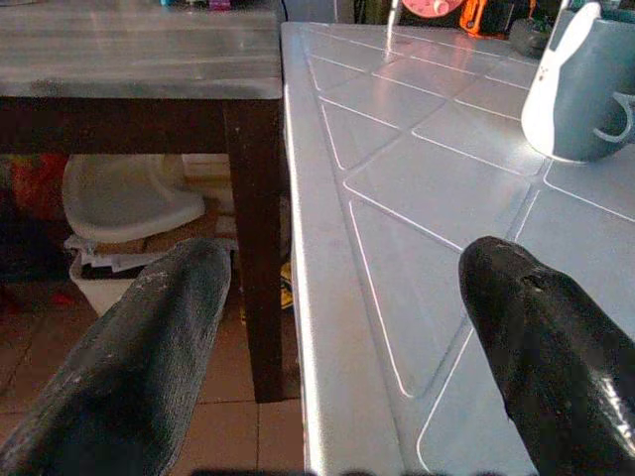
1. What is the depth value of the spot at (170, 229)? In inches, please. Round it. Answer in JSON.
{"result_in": 35}
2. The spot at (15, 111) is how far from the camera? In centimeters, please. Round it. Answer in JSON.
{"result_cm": 39}
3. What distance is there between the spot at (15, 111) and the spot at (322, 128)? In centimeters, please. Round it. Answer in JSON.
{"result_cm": 31}
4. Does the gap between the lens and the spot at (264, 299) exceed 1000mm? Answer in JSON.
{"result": false}
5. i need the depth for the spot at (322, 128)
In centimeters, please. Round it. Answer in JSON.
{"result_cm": 32}
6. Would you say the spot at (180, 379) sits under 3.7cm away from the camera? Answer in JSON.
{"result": false}
